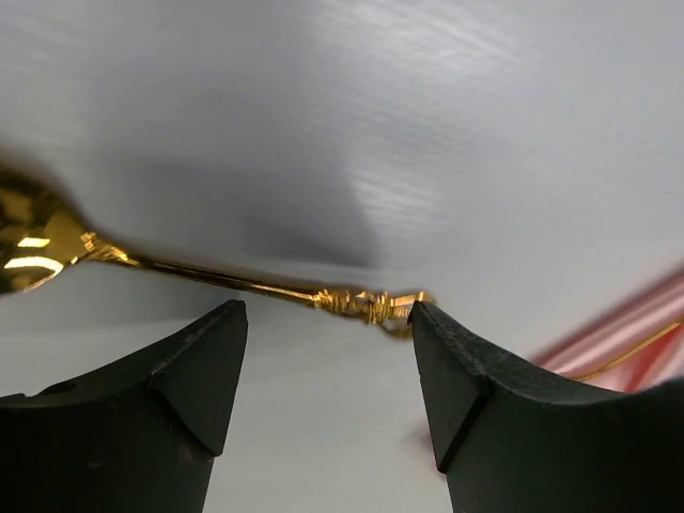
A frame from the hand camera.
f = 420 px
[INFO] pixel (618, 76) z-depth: 0.15 meters
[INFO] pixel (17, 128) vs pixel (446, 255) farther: pixel (446, 255)
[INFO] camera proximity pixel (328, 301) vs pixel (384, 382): pixel (328, 301)
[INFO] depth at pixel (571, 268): 0.20 meters
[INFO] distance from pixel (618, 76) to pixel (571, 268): 0.09 meters
